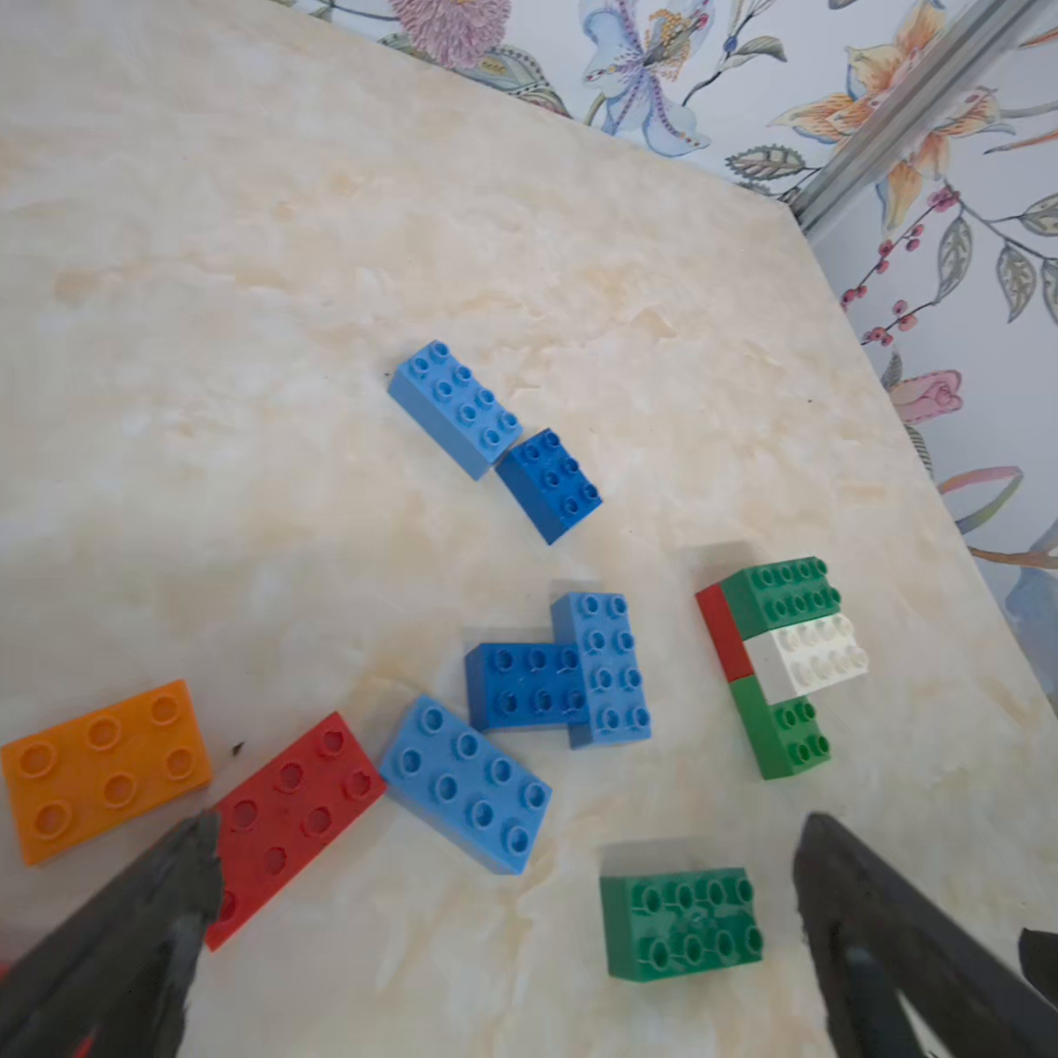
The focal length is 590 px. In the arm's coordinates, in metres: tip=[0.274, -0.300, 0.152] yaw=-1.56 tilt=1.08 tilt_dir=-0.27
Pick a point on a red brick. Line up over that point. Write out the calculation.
Red brick: pixel (294, 825)
Spot straight below the gripper: (324, 876)
Offset right in the picture ≈ -0.016 m
Offset up in the picture ≈ 0.012 m
Picture right, in the arm's axes = (cos(yaw), sin(yaw)) = (cos(-1.56), sin(-1.56)) = (0.011, -1.000)
Picture up, in the arm's axes = (-sin(yaw), cos(yaw)) = (1.000, 0.011)
Move = offset right × picture right + offset up × picture up = -0.016 × (0.011, -1.000) + 0.012 × (1.000, 0.011) = (0.012, 0.016) m
Target = tip + move = (0.274, -0.300) + (0.012, 0.016) = (0.286, -0.284) m
Length of the move = √(0.012² + 0.016²) = 0.02000 m
Lined up already (within 0.02 m)? 0.02000 ≥ 0.02, so no
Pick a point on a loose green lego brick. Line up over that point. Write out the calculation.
Loose green lego brick: pixel (683, 924)
Spot straight below the gripper: (324, 876)
Offset right in the picture ≈ 0.133 m
Offset up in the picture ≈ -0.014 m
Picture right, in the arm's axes = (cos(yaw), sin(yaw)) = (cos(-1.56), sin(-1.56)) = (0.011, -1.000)
Picture up, in the arm's axes = (-sin(yaw), cos(yaw)) = (1.000, 0.011)
Move = offset right × picture right + offset up × picture up = 0.133 × (0.011, -1.000) + (-0.014) × (1.000, 0.011) = (-0.013, -0.133) m
Target = tip + move = (0.274, -0.300) + (-0.013, -0.133) = (0.261, -0.433) m
Length of the move = √((-0.013)² + (-0.133)²) = 0.134 m
Lined up already (within 0.02 m)? 0.134 ≥ 0.02, so no
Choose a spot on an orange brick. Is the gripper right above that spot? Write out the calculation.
Orange brick: pixel (106, 770)
Spot straight below the gripper: (324, 876)
Offset right in the picture ≈ -0.070 m
Offset up in the picture ≈ 0.024 m
Picture right, in the arm's axes = (cos(yaw), sin(yaw)) = (cos(-1.56), sin(-1.56)) = (0.011, -1.000)
Picture up, in the arm's axes = (-sin(yaw), cos(yaw)) = (1.000, 0.011)
Move = offset right × picture right + offset up × picture up = -0.070 × (0.011, -1.000) + 0.024 × (1.000, 0.011) = (0.023, 0.070) m
Target = tip + move = (0.274, -0.300) + (0.023, 0.070) = (0.297, -0.230) m
Length of the move = √(0.023² + 0.070²) = 0.074 m
Lined up (within 0.02 m)? 0.074 ≥ 0.02, so no
